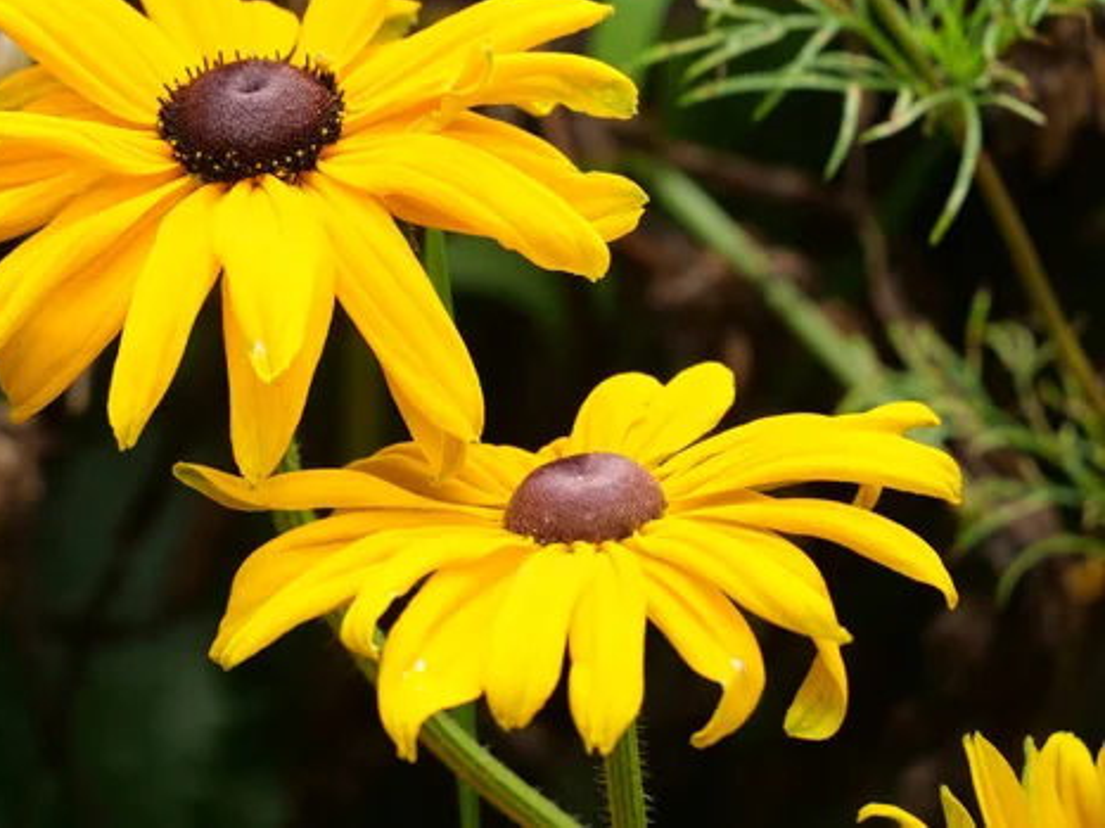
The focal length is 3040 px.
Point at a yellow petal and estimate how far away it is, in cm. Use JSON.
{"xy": [323, 492], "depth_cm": 31.4}
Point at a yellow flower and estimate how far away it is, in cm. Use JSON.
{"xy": [589, 556], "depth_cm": 29.6}
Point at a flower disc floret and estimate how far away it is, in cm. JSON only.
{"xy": [252, 119], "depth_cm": 32.5}
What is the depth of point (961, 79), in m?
0.43
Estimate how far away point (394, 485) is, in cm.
32.2
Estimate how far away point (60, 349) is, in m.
0.31
